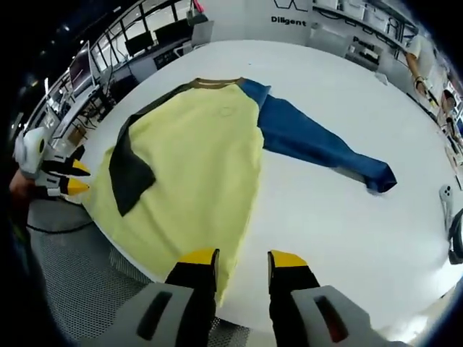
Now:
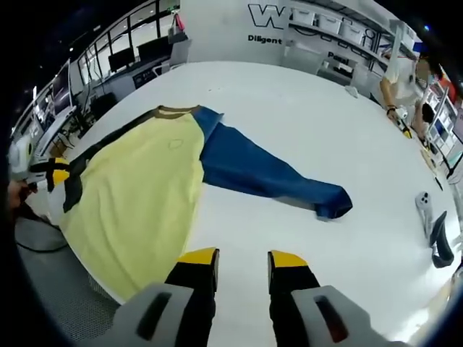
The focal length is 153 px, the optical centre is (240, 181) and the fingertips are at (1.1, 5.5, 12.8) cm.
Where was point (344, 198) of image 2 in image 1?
[390, 174]
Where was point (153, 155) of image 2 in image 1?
[201, 122]
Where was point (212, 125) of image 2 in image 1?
[262, 95]
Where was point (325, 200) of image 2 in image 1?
[374, 174]
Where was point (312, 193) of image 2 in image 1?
[363, 166]
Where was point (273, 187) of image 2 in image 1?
[330, 157]
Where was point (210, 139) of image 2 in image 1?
[263, 109]
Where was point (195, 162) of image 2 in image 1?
[255, 128]
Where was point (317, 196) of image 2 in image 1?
[367, 170]
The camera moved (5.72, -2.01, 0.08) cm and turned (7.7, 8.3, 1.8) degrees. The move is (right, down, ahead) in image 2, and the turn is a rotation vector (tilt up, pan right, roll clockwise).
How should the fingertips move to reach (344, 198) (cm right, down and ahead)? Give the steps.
Match in image 1: (390, 174)
Lens distortion: too large to triangulate
Depth by eye ≈ 18.7 cm
Right of the camera ≈ 15.4 cm
Down from the camera ≈ 2.6 cm
Offset = (right, down, depth) - fingertips = (15.4, 2.6, 18.7) - (1.1, 5.5, 12.8) = (14.3, -2.9, 5.9) cm
Would closing now pinch that exact spot? no
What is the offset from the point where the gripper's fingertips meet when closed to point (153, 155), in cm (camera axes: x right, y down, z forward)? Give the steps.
Match in image 1: (201, 122)
Lens distortion: too large to triangulate
Depth by eye ≈ 25.8 cm
Right of the camera ≈ -17.0 cm
Down from the camera ≈ -5.1 cm
Offset = (right, down, depth) - fingertips = (-17.0, -5.1, 25.8) - (1.1, 5.5, 12.8) = (-18.1, -10.6, 13.0) cm
Would closing now pinch that exact spot? no
